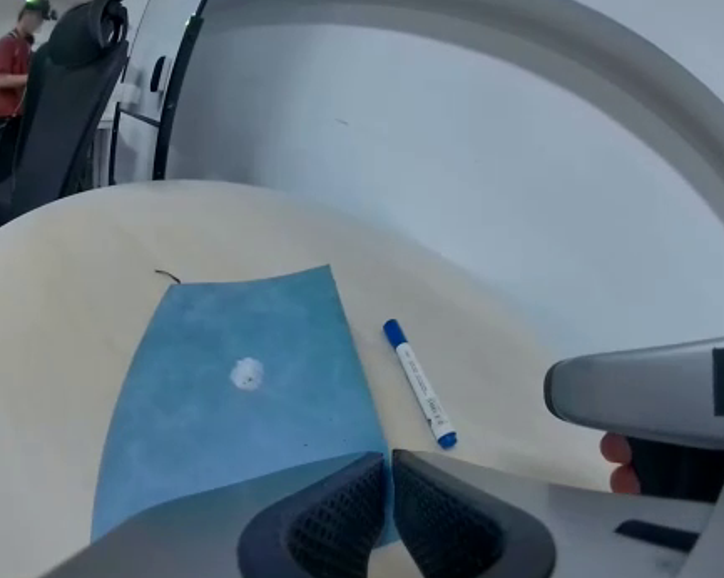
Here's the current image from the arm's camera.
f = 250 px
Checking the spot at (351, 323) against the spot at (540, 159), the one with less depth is the spot at (351, 323).
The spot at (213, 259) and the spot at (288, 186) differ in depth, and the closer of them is the spot at (213, 259).
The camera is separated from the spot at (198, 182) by 21.4 inches.
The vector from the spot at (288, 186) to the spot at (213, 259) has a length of 32.9 inches.
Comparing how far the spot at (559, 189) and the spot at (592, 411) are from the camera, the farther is the spot at (559, 189).
